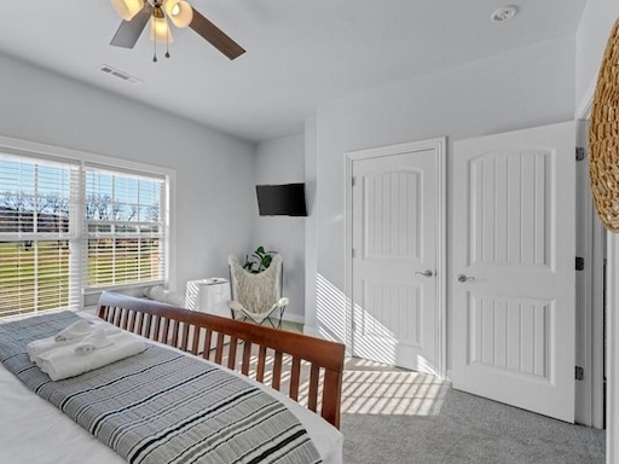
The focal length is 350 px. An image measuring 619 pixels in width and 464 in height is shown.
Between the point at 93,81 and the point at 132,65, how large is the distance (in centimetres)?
58

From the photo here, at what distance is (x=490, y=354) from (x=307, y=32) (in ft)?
8.93

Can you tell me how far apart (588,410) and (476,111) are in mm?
2272

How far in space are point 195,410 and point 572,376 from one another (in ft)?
8.03

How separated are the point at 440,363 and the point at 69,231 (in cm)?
356

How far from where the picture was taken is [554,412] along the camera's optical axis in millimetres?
2349

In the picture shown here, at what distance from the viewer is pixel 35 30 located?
7.94 ft

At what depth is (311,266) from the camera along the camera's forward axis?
14.5ft

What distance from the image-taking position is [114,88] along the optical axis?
132 inches

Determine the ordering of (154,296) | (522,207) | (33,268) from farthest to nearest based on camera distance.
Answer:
(154,296) > (33,268) > (522,207)

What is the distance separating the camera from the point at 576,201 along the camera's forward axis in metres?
2.32

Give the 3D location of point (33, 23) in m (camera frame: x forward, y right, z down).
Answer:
(2.34, -1.87, -1.41)

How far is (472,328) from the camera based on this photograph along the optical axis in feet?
8.99

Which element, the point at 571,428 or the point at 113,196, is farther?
the point at 113,196

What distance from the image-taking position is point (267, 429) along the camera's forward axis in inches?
39.4

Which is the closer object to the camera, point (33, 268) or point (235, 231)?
point (33, 268)

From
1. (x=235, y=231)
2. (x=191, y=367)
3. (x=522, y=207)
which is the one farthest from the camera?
(x=235, y=231)

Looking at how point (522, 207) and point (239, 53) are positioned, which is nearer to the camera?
point (239, 53)

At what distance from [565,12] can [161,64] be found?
2938mm

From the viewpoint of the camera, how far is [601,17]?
180 centimetres

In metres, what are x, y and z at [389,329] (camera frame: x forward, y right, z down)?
(3.28, 0.75, 0.92)

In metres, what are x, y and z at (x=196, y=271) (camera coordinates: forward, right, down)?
(4.33, -1.42, 0.49)

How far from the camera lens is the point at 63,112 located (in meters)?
3.10
